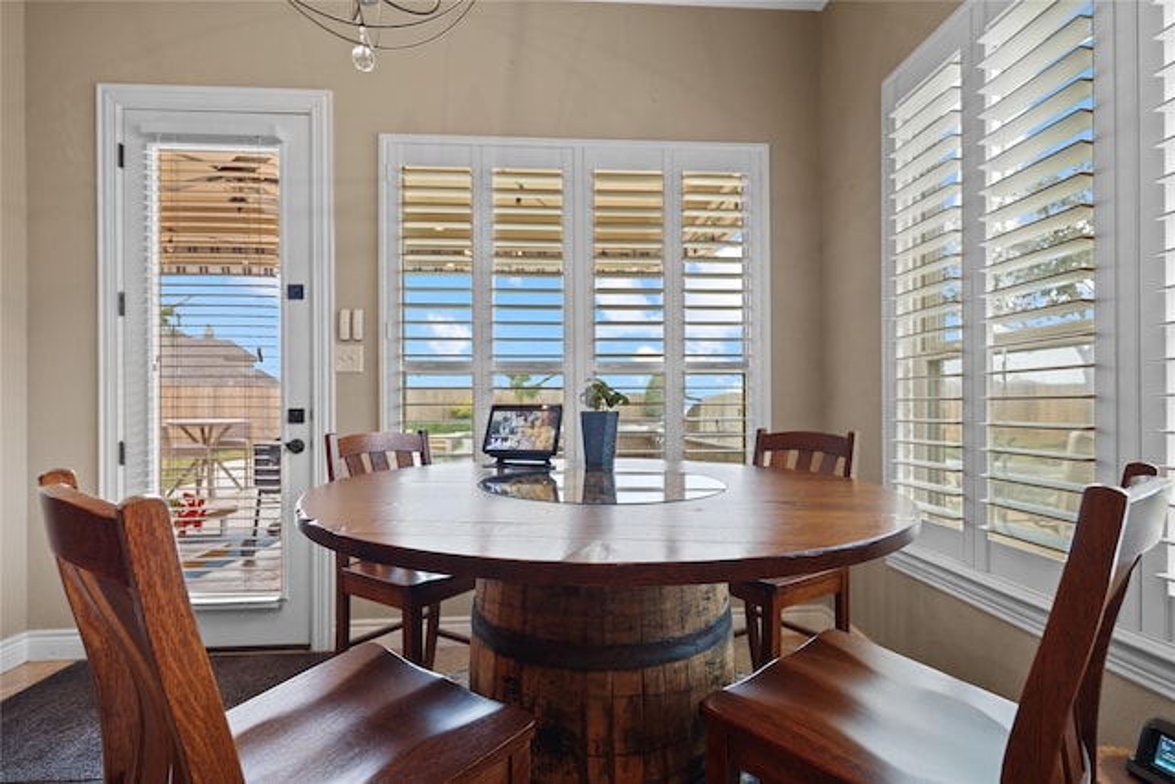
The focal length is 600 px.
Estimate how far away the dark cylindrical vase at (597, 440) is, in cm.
187.8
